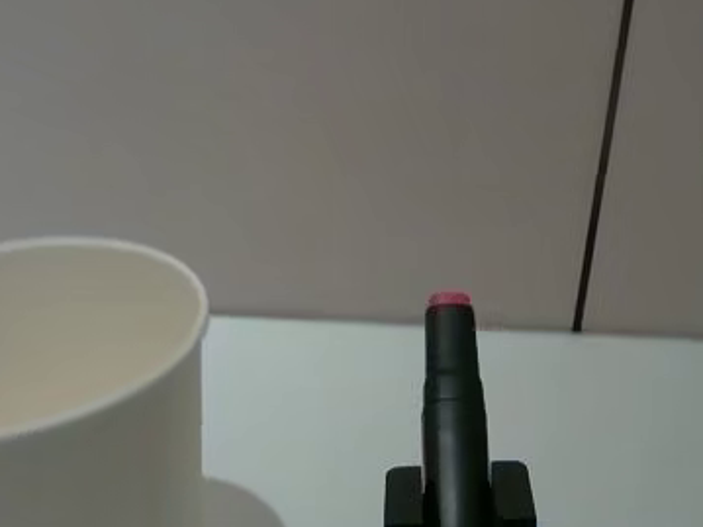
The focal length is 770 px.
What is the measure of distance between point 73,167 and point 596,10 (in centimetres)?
24.3

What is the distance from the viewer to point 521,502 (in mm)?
150

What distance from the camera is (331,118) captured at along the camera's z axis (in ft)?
1.128

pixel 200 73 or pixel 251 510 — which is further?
pixel 200 73

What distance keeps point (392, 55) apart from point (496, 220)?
9.1cm

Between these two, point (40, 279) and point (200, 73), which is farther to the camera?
point (200, 73)

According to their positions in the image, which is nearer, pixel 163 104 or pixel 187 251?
pixel 163 104

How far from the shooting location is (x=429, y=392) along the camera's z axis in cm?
17.4

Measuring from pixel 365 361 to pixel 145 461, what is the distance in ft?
0.606

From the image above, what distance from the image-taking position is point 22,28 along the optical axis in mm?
340

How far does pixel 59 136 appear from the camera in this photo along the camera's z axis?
364 millimetres

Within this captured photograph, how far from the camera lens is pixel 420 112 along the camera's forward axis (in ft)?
1.107

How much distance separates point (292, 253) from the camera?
1.254 ft

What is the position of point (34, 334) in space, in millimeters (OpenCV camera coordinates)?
(-92, 21, 236)

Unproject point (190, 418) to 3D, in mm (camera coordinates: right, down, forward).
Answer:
(-41, 40, 203)

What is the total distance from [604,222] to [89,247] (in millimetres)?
229

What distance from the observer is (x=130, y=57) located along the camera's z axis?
341mm
